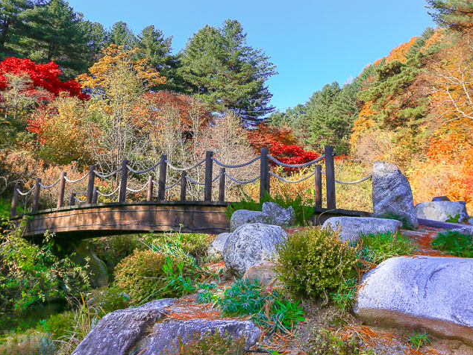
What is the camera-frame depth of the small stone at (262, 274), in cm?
352.8
